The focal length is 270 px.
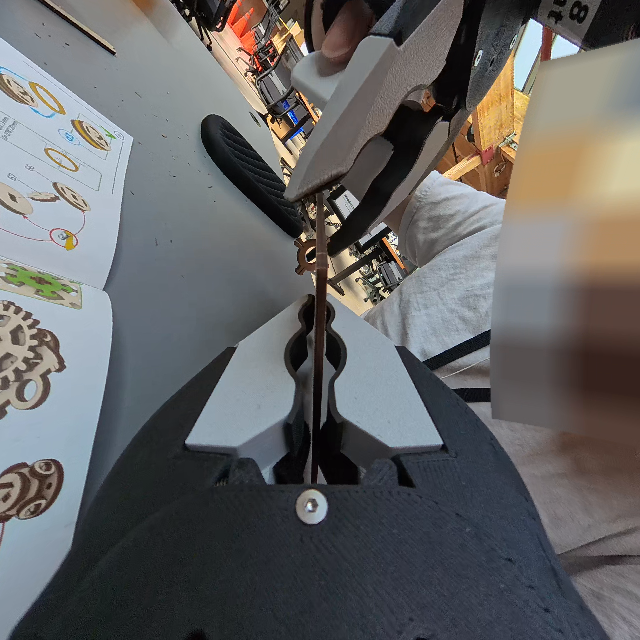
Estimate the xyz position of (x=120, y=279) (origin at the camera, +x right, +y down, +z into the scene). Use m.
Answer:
(-0.107, -0.022, 0.145)

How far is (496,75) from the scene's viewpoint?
0.517 feet

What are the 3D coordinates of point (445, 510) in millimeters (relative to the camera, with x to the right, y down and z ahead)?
(23, 35, 50)

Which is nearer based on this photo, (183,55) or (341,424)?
(341,424)

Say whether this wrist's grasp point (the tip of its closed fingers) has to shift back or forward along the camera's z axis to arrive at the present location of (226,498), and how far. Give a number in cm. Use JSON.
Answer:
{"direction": "back", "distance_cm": 10.1}

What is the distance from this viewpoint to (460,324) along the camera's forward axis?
13.50 inches

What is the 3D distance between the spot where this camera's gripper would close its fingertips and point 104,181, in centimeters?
15.2

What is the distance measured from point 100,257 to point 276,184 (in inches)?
13.09

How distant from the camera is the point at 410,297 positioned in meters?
0.389

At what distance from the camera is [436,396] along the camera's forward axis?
76 millimetres

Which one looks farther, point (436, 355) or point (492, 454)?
point (436, 355)

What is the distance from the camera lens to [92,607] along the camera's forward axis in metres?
0.040

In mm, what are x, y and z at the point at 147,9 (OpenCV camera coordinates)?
(-240, -433, 374)

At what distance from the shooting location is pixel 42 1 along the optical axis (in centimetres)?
19.9

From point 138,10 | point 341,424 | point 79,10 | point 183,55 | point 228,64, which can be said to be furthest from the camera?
point 228,64

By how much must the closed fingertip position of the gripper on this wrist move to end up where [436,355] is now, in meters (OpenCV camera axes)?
(0.144, 0.058, 0.176)

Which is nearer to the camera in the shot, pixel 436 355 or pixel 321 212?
pixel 321 212

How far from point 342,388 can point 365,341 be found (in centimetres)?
2.4

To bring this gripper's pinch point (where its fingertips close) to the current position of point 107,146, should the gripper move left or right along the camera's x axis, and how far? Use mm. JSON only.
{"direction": "left", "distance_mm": 145}

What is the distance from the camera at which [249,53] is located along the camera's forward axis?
4.408 meters

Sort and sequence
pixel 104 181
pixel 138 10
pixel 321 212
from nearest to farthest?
pixel 321 212 → pixel 104 181 → pixel 138 10

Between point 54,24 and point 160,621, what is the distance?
1.161 feet

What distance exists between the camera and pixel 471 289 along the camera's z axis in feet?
1.156

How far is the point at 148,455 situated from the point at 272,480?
0.360 ft

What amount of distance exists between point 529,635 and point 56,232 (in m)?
0.194

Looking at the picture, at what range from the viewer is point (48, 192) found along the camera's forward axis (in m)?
0.131

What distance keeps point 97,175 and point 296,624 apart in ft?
0.738
